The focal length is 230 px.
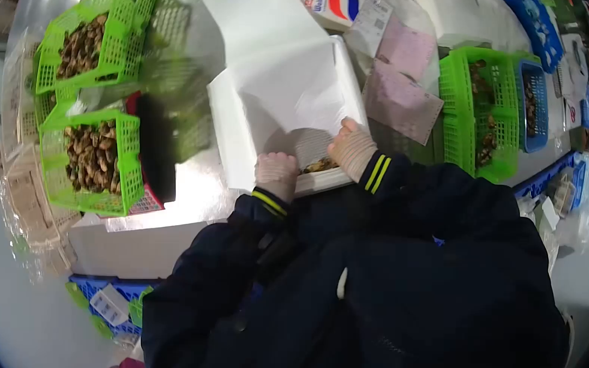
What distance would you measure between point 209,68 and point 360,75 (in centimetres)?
36.9

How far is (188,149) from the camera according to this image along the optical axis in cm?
54.0

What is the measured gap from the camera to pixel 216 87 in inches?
17.89

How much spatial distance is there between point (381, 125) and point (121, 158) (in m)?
0.589

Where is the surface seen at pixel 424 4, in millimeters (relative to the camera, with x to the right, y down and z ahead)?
(357, -475, 407)

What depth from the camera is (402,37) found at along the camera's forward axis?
46.5 centimetres

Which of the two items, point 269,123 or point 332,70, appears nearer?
point 332,70

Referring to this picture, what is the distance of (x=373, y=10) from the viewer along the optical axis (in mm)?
410

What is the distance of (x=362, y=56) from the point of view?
1.564 ft

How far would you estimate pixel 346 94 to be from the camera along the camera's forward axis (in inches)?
16.65

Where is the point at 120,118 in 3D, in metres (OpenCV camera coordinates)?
(-0.328, -0.118, 0.332)

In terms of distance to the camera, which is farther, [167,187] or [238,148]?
[167,187]

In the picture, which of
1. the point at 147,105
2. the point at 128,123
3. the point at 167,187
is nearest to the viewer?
the point at 128,123

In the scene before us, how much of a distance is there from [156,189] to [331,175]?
44.5cm

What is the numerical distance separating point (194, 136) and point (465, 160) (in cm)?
67.2

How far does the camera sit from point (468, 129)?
0.413 m

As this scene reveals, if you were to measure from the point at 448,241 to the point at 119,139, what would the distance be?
1.897 ft

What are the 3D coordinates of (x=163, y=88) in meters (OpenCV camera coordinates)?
(-0.335, -0.238, 0.485)

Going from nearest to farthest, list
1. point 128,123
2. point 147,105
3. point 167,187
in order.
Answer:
1. point 128,123
2. point 147,105
3. point 167,187

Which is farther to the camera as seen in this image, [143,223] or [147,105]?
[143,223]

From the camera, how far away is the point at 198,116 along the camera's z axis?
0.522m

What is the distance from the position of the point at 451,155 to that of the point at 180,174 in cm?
73.2

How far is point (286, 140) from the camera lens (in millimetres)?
494
